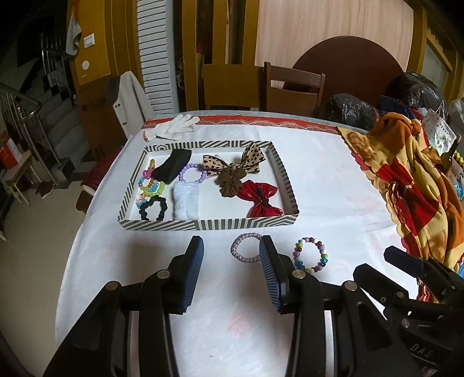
Question: Say the black scrunchie near (157, 198) is blown leftward. Does it drift toward the edge or the middle of the image?
Answer: the edge

Question: Which side edge of the image, left or right, would the black scrunchie near (157, 198) reach first if pushed sideways along the shortest route out?
Answer: left

